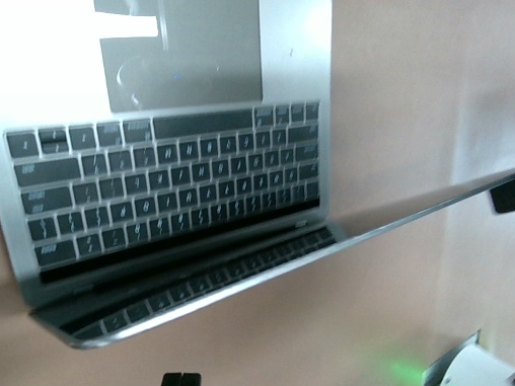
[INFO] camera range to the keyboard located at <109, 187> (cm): 28.8
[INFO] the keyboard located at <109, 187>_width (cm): 10.3
